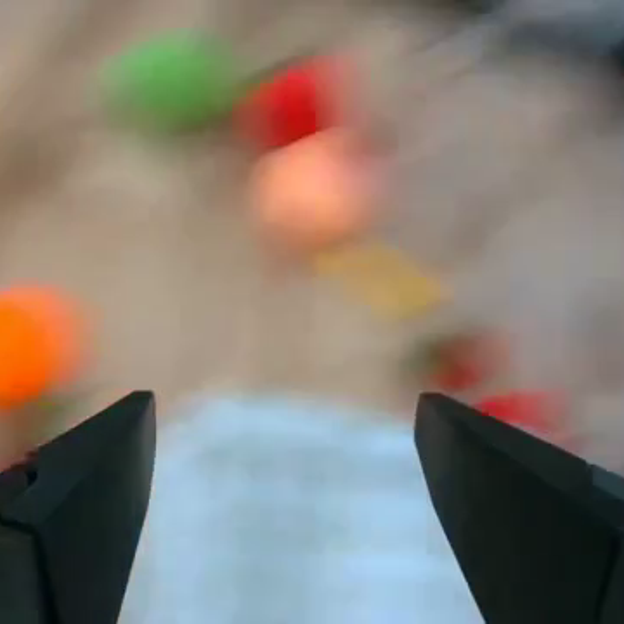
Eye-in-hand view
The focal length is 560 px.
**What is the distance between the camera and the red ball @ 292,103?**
around 33.7 centimeters

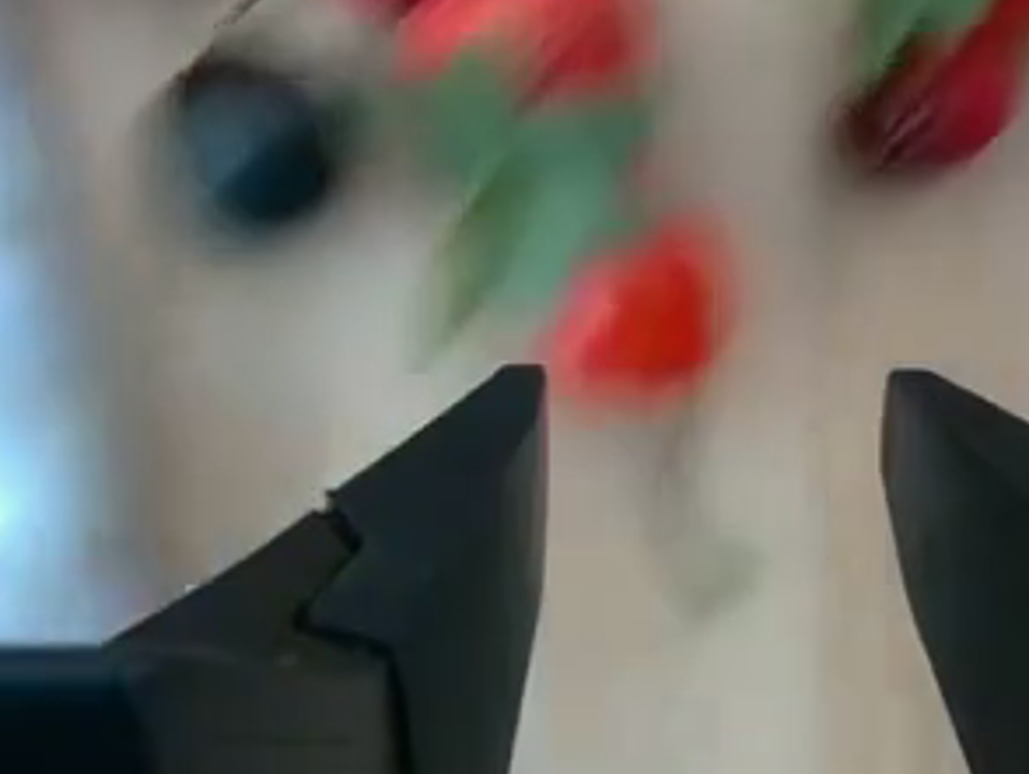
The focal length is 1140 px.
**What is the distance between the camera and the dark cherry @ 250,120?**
around 13.4 centimeters

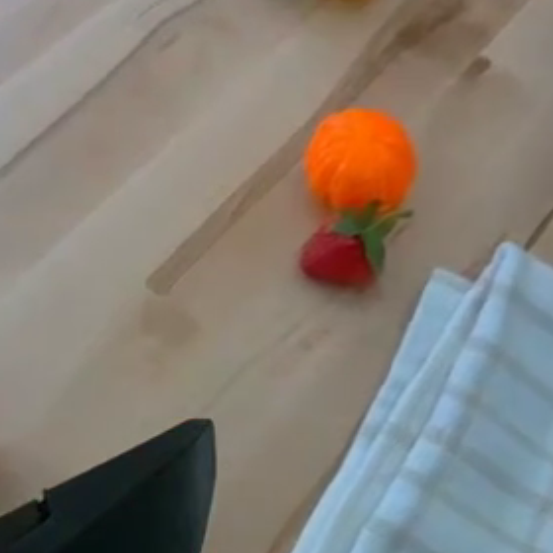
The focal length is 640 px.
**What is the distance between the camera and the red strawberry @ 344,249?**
around 28.3 centimeters

